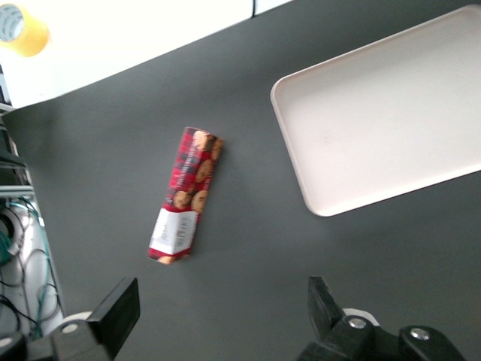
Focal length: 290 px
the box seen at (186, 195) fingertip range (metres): 0.34
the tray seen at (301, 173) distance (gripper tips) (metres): 0.38
